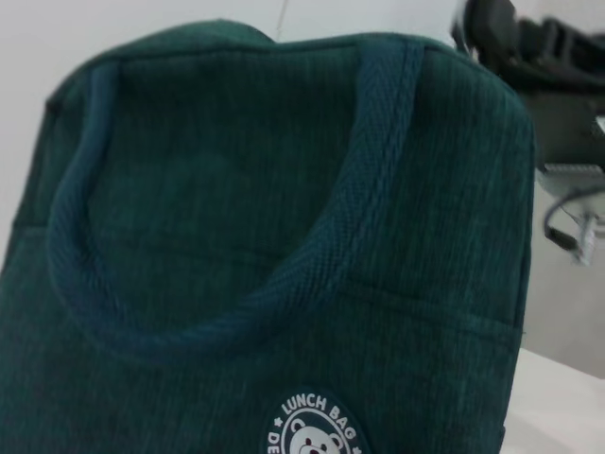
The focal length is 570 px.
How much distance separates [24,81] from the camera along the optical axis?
0.421 metres

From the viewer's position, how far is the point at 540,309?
1.277 metres

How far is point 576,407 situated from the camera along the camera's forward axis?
48.0cm

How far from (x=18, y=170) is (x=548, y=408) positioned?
18.04 inches

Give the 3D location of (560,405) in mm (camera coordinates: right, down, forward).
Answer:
(216, 144, 478)

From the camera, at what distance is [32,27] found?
0.412 metres

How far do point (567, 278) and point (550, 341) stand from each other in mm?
143

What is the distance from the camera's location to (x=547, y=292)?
1.269 meters

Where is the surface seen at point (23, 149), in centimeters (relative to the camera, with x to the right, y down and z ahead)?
(-20.7, -6.0, 44.0)

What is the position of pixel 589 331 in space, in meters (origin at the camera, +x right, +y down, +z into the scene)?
(0.624, 0.218, 1.241)

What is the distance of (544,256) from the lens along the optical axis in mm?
1272

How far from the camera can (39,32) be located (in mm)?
417

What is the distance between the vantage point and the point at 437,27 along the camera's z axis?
94.1cm

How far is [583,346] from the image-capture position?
1240 mm

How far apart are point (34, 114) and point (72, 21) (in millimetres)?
75
